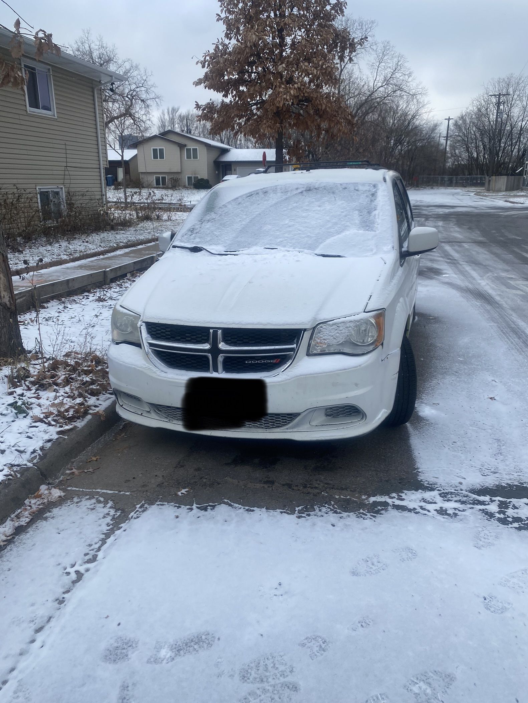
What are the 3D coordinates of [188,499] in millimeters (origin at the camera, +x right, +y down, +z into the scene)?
(-442, 868, 3117)

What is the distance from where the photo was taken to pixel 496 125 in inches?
2643

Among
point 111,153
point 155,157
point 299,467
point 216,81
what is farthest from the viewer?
point 111,153

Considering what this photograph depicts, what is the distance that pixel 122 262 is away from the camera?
10383 mm

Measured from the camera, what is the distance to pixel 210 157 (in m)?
55.4

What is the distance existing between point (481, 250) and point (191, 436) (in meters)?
11.1

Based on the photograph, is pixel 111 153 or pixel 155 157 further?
pixel 111 153

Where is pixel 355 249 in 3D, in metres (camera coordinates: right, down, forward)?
(0.67, -0.74, 3.86)

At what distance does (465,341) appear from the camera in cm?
598

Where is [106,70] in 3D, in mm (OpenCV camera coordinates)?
(-4653, -8327, 15797)

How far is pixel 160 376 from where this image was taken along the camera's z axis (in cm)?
327

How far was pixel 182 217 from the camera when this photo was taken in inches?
802

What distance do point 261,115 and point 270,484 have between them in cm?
1180

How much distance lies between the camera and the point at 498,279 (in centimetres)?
943

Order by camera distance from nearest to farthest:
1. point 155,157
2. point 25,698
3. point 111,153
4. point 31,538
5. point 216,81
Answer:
point 25,698 → point 31,538 → point 216,81 → point 155,157 → point 111,153

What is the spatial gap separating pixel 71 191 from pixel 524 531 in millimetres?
16260

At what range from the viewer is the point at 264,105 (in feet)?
41.8

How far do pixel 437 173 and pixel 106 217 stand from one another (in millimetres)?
73058

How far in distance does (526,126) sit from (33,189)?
69.0 metres

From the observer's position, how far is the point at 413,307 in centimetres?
544

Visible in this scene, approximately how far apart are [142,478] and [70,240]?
11144 mm

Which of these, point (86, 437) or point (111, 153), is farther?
point (111, 153)

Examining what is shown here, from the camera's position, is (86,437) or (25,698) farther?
(86,437)
